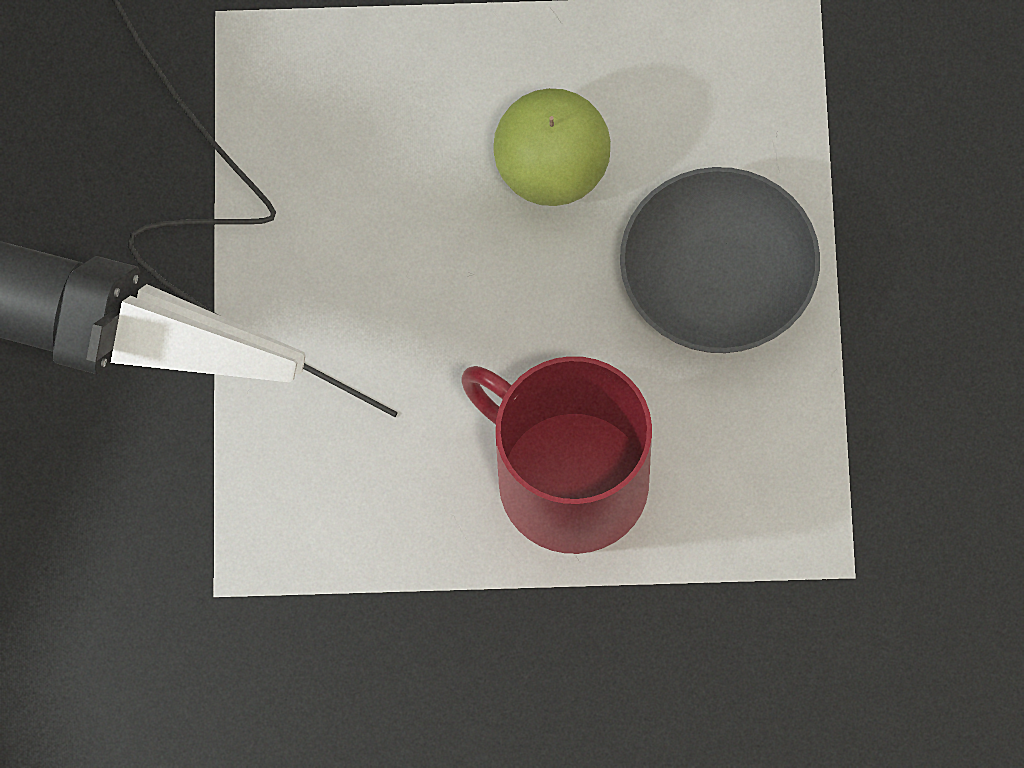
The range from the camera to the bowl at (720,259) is 2.24 m.
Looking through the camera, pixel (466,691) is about 2.15 m away.
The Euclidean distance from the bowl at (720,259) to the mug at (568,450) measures 0.15 m.
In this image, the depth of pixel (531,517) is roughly 2.14 m.
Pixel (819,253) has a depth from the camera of 2.21 m.
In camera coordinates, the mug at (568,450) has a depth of 2.20 m.
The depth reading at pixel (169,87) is 2.29 m.
